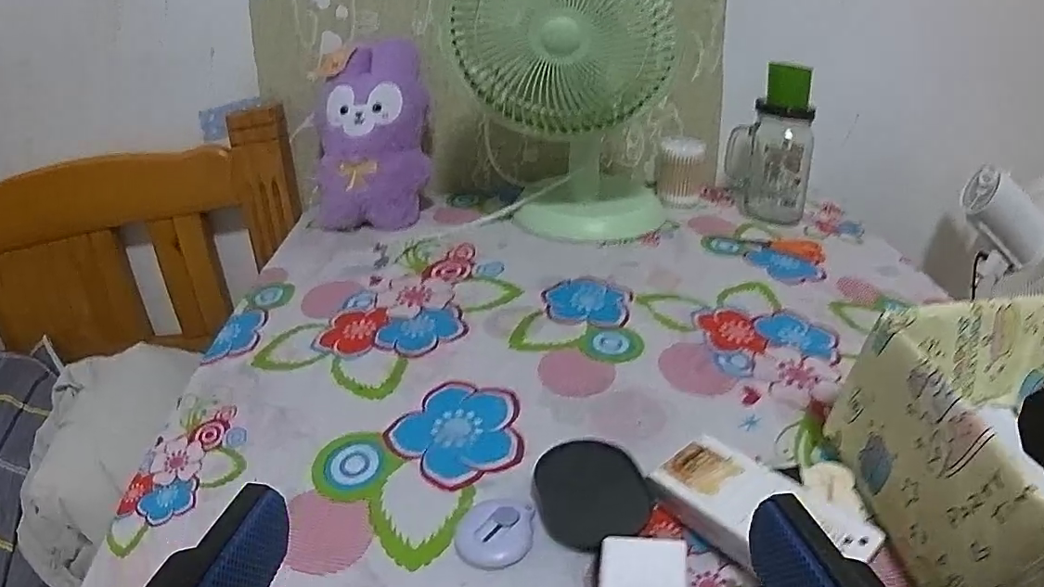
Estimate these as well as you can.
Q1. Judging by the photo, is the green fan more to the left or more to the right than the green lid?
A1. left

Q2. In the photo, is the green lid further right or further left than the wooden headboard at (73, 236)?
A2. right

Q3. Which way across the photo must the lilac round tag be dragged so that it reaches the green lid? Answer right or left.
A3. right

Q4. With the black disc as reference, answer right or left: where is the wooden headboard at (73, 236) in the image?
A4. left

Q5. If the swab pot at (681, 171) were picked up and set down at the wooden headboard at (73, 236), which way would it have moved across the image: left or right?
A5. left

Q6. What depth direction, closer to the camera or farther from it, takes the purple plush to the lilac round tag?
A6. closer

Q7. Along the camera's depth axis, is the wooden headboard at (73, 236) farther or closer than the green fan?
A7. farther

Q8. Which way along the image's horizontal axis does the green fan need to go to meet the purple plush? Reply with left or right.
A8. left

